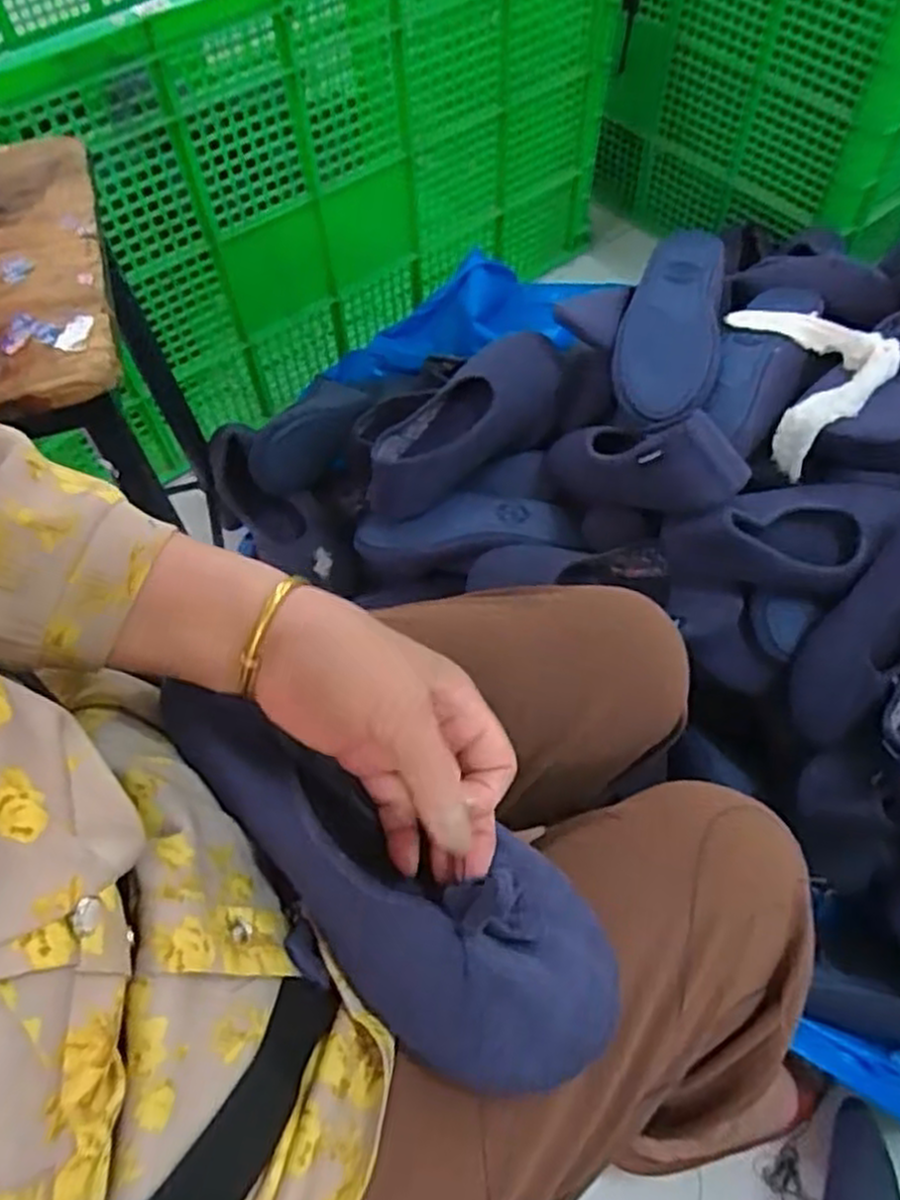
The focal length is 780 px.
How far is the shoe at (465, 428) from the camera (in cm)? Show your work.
Edge pixels: (368, 484), (562, 366)
Actual size across the line of sight ≈ 24.5 cm
Apparent size = √((562 - 368)² + (484 - 366)²) = 227 px
Depth = focal length · actual size / apparent size = 780 · 24.5 / 227 = 84.2 cm
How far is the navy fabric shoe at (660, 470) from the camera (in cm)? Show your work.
Edge pixels: (554, 485), (740, 454)
Actual size across the line of sight ≈ 18.1 cm
Apparent size = √((740 - 554)² + (485 - 454)²) = 189 px
Depth = focal length · actual size / apparent size = 780 · 18.1 / 189 = 74.7 cm
